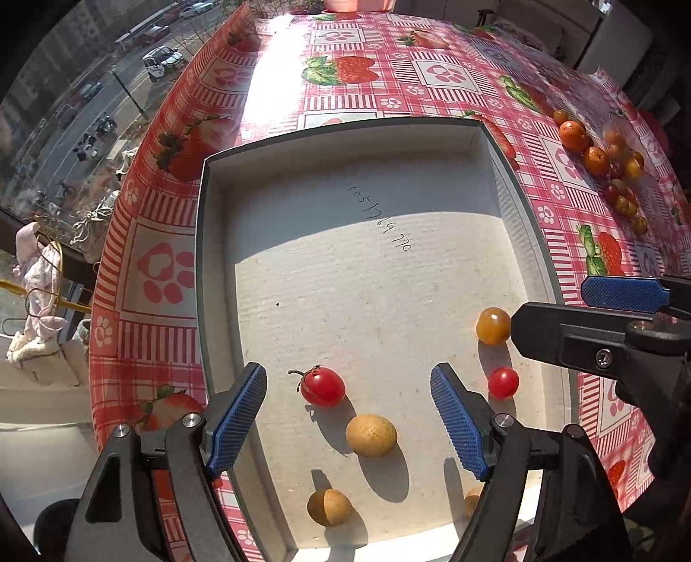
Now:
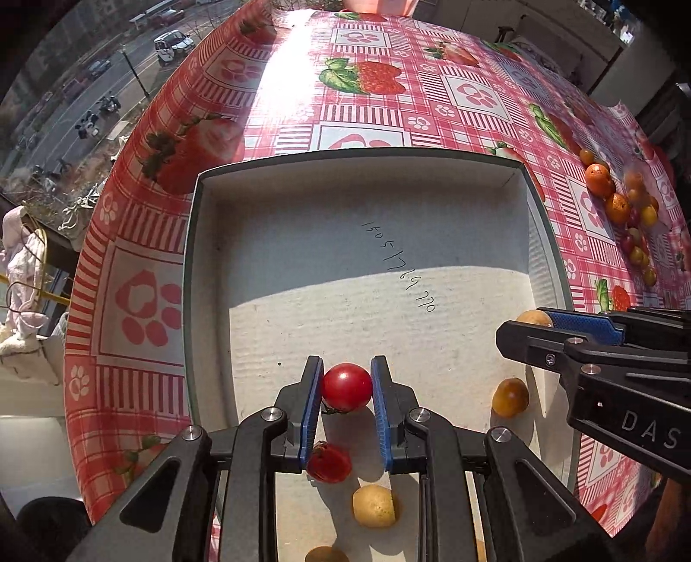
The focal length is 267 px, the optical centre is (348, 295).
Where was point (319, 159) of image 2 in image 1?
[303, 137]
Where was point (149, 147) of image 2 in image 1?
[160, 145]
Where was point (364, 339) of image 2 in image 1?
[349, 277]
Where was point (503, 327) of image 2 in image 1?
moved
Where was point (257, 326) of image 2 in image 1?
[258, 275]
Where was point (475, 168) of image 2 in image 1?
[436, 130]
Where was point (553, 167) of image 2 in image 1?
[524, 129]
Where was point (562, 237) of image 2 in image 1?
[536, 187]
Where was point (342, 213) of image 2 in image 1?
[325, 180]
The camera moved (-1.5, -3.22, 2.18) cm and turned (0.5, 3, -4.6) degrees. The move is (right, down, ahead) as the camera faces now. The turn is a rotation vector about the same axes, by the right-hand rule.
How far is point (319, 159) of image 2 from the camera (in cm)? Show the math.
Match in image 1: (303, 137)
Lens distortion: too large to triangulate
Depth by eye ~ 12.8 cm
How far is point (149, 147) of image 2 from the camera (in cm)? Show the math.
Match in image 1: (160, 145)
Lens distortion: too large to triangulate
Depth by eye ~ 11.7 cm
